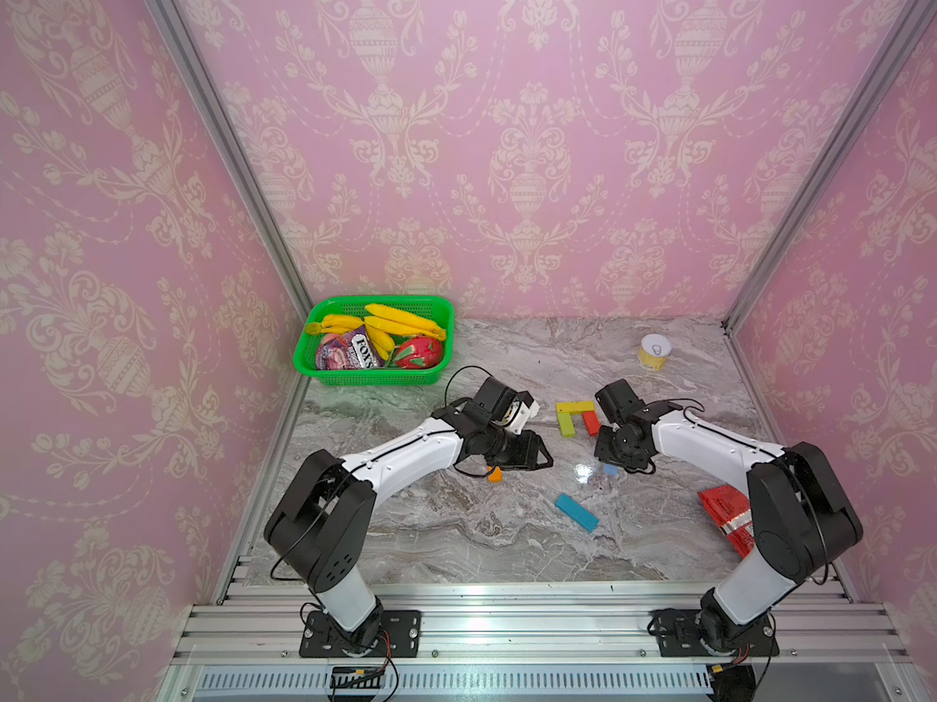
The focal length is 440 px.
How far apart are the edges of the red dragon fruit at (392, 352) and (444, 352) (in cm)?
12.6
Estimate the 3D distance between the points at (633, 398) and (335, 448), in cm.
66.3
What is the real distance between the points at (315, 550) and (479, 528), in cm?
46.3
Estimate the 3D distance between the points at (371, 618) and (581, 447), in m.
0.543
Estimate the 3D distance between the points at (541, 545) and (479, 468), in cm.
20.8
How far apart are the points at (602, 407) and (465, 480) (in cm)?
34.7
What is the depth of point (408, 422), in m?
1.030
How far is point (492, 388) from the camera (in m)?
0.707
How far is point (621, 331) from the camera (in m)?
1.221
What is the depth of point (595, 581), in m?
0.818
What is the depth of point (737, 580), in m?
0.606
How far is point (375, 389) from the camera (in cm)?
109.1
